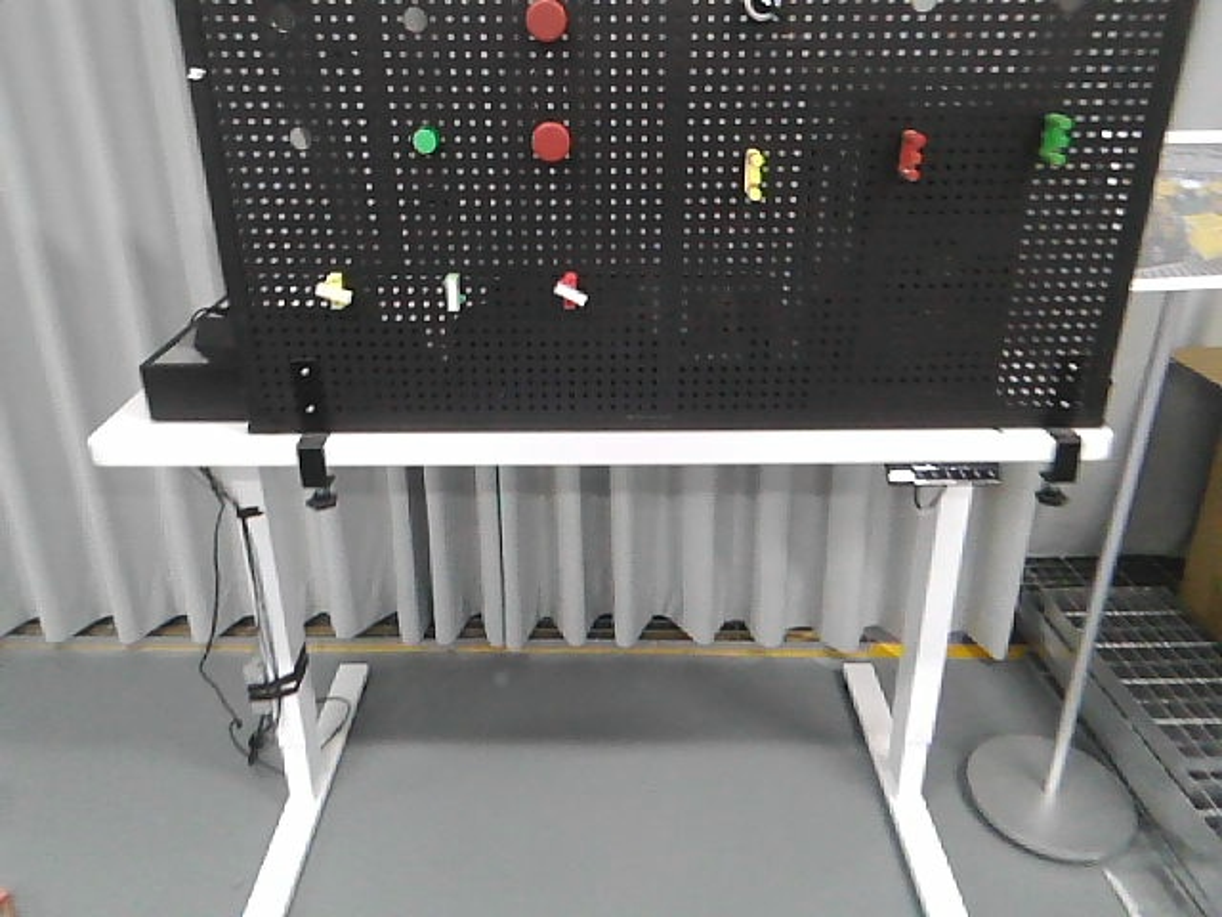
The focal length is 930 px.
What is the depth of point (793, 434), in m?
1.087
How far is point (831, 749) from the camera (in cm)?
179.6
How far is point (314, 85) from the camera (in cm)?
93.7
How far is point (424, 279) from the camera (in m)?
1.011
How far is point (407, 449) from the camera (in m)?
1.080
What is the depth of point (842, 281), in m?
1.024
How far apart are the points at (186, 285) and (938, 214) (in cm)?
144.9
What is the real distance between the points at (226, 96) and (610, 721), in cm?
136.6
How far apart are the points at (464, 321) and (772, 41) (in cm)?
43.1
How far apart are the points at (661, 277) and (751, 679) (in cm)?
120.6
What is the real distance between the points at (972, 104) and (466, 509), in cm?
133.3
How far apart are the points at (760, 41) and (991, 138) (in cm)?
26.2
